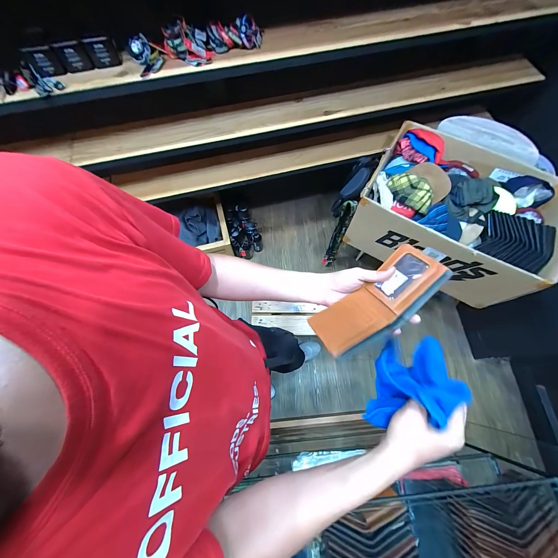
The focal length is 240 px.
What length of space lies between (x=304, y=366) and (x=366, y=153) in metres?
1.198

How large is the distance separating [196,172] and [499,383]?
1.980 m

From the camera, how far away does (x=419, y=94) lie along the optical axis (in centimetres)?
100.0

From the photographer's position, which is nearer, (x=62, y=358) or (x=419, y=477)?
(x=62, y=358)

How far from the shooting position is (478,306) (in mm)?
1071

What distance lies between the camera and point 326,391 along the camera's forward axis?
4.543 ft

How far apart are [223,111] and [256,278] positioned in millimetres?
872

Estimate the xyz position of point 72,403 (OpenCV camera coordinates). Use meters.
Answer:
(-0.128, 0.077, 0.151)

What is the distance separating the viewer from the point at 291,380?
4.699ft

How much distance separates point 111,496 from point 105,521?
0.014 m

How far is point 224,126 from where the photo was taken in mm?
970

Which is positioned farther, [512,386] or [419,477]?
[512,386]

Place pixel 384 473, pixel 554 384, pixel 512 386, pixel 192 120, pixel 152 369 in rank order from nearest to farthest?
pixel 152 369
pixel 384 473
pixel 192 120
pixel 554 384
pixel 512 386

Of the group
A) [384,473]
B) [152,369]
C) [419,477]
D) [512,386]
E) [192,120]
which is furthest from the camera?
[512,386]

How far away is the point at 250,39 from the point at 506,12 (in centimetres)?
82.5

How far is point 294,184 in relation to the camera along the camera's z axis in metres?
1.734

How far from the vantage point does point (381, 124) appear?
1.226m

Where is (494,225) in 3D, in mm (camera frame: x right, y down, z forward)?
(797, -197, 901)

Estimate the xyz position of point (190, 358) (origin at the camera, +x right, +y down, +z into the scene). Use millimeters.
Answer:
(-94, 85, 259)

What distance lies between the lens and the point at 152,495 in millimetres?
197

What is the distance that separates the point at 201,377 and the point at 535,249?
1.143m

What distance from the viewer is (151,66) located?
69.3 cm
